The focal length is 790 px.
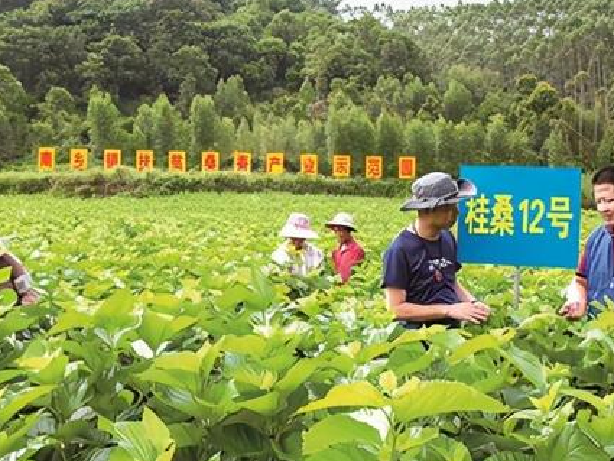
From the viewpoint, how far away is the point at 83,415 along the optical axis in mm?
1550

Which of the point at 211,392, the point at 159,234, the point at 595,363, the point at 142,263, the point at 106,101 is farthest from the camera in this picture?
the point at 106,101

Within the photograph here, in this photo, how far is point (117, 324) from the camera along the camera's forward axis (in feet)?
6.02

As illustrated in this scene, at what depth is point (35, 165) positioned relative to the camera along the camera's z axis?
41325 mm

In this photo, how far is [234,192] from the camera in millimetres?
29320

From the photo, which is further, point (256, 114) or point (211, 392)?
point (256, 114)

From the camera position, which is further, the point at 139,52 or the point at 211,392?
the point at 139,52

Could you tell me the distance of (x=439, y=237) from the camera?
3.27m

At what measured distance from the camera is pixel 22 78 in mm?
54541

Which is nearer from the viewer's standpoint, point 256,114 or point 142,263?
point 142,263

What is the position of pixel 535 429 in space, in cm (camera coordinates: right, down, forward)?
(40, 35, 137)

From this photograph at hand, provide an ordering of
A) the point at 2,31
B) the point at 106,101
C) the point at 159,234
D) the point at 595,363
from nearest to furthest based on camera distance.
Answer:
the point at 595,363 < the point at 159,234 < the point at 106,101 < the point at 2,31

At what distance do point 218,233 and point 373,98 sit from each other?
49.0m

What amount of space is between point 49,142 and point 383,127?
19219 millimetres

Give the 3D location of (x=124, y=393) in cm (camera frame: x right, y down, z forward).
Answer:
(-36, 32, 160)

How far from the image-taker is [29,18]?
58477mm

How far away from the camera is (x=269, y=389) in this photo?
1.39 metres

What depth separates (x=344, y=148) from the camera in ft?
133

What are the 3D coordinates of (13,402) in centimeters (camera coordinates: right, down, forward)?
(-48, 28, 134)

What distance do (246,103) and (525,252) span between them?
53.7 meters

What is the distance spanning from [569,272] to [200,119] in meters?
38.0

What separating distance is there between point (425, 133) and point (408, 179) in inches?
378

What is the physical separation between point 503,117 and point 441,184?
53.0m
